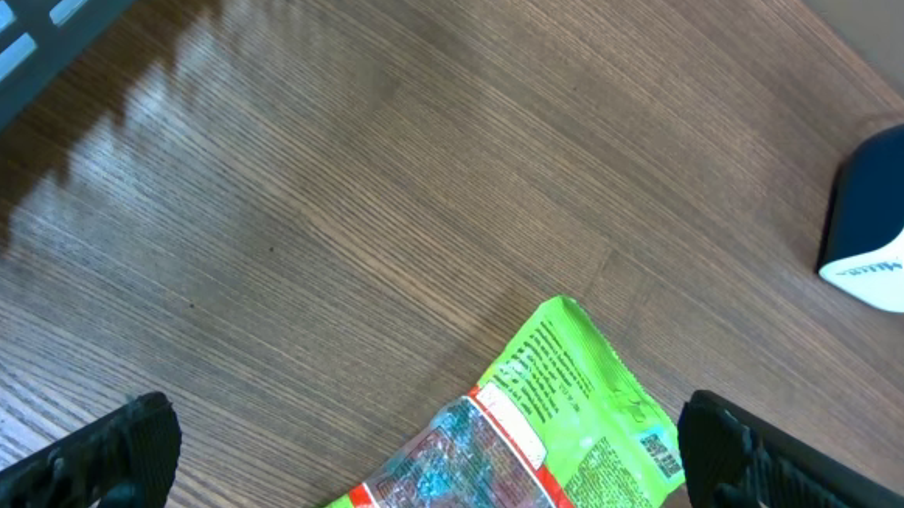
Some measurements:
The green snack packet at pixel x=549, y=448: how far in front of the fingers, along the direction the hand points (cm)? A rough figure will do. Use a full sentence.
Depth-wise, along the approach, the green snack packet at pixel x=549, y=448 lies in front of the fingers by 11 centimetres.

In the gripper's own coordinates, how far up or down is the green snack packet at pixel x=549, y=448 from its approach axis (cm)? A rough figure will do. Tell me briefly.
It's 14 centimetres down in the gripper's frame.

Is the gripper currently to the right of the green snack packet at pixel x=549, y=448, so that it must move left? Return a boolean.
False

